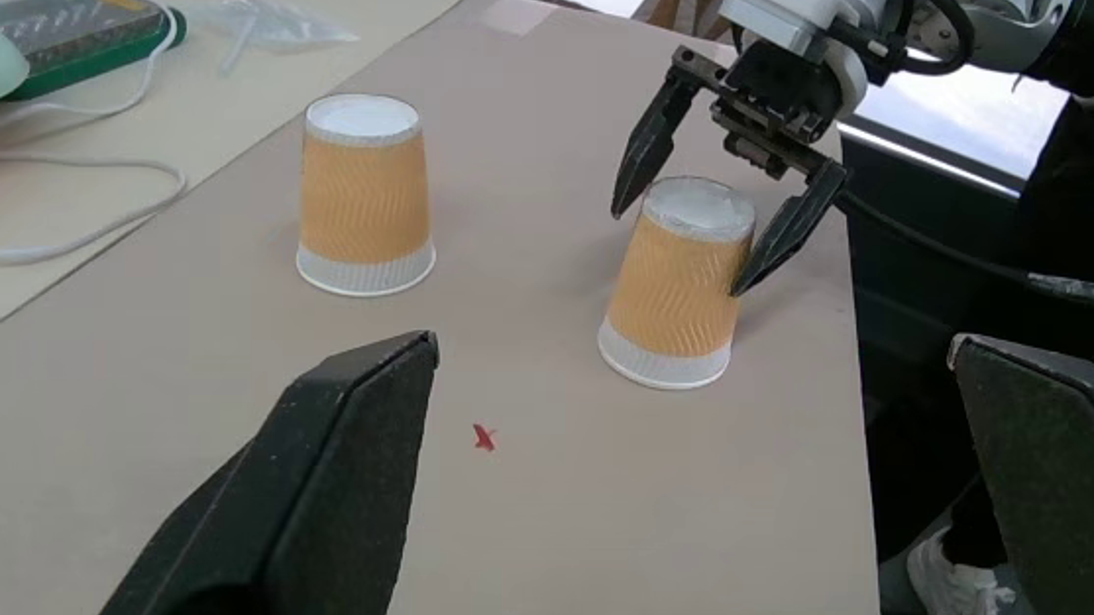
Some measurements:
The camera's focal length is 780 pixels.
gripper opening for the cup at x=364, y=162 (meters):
0.058
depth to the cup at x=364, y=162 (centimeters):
35.6
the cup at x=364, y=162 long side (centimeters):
9.8
